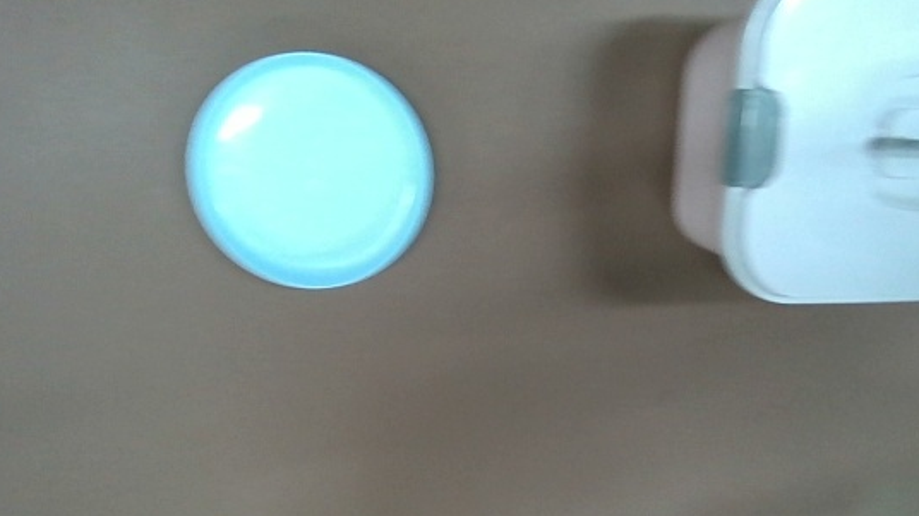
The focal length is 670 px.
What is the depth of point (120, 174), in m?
0.519
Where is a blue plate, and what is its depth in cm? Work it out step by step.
Pixel: (311, 172)
Edge pixels: (187, 170), (432, 170)
Span in pixels = 432 - 187 = 245 px
Physical span ≈ 19.2 cm
Distance = focal length · physical span / span in pixels = 670 · 19.2 / 245 = 52.5 cm
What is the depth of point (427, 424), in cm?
63.1
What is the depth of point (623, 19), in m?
0.565
